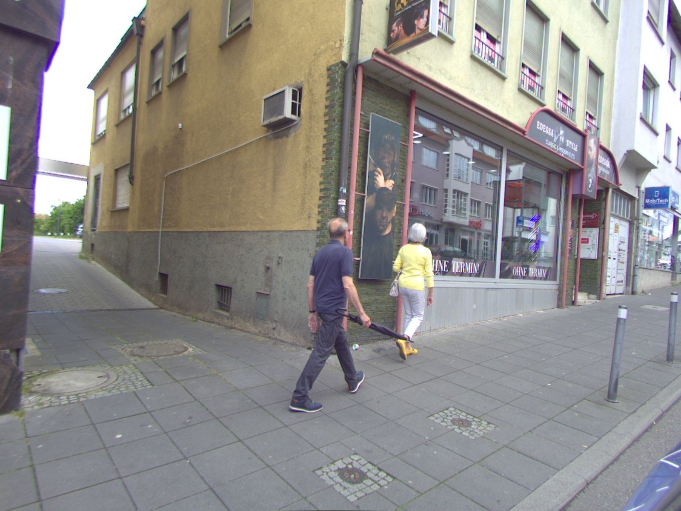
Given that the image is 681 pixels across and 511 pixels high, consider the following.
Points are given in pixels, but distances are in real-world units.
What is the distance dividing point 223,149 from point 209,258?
196cm

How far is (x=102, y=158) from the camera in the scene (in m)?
15.2

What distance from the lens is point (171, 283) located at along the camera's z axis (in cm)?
935

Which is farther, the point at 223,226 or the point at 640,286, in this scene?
the point at 640,286

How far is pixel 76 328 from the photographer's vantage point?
21.0 ft

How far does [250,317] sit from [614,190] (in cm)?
1094

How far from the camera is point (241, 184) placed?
7.12m

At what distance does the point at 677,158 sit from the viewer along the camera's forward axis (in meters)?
17.0

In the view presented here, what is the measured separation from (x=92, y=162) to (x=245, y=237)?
1298cm

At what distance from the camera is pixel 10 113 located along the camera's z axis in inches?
126

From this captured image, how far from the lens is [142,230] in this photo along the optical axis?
11128mm

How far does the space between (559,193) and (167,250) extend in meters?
9.30

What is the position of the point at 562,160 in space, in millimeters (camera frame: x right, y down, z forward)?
(4952, -2057, 9530)

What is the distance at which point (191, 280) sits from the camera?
851 cm

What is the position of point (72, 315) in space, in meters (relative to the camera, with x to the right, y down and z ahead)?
(-4.93, 1.07, 7.70)

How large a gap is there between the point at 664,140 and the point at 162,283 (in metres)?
17.5

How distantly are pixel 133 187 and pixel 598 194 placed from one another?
13091 millimetres

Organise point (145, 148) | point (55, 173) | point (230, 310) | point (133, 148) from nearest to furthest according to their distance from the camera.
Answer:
point (230, 310) < point (145, 148) < point (133, 148) < point (55, 173)

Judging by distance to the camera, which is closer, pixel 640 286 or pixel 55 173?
pixel 640 286

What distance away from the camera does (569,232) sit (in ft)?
32.6

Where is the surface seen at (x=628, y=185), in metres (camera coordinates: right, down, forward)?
(8.68, -2.03, 12.87)

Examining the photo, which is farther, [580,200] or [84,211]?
[84,211]

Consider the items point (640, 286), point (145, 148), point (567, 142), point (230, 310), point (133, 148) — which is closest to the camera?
point (230, 310)
